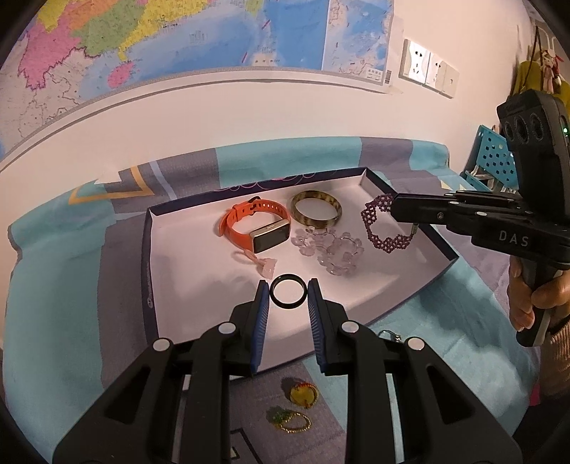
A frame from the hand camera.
The surface at (x=232, y=348) — depth?
~7.0 cm.
Between the surface at (x=276, y=264) and the surface at (x=299, y=215), which is further from where the shot was taken?
The surface at (x=299, y=215).
How far is the surface at (x=462, y=292) located from the surface at (x=300, y=198)?
~23.9 cm.
If I'm looking through this camera, how far away is the surface at (x=462, y=292)?
~19.1 cm.
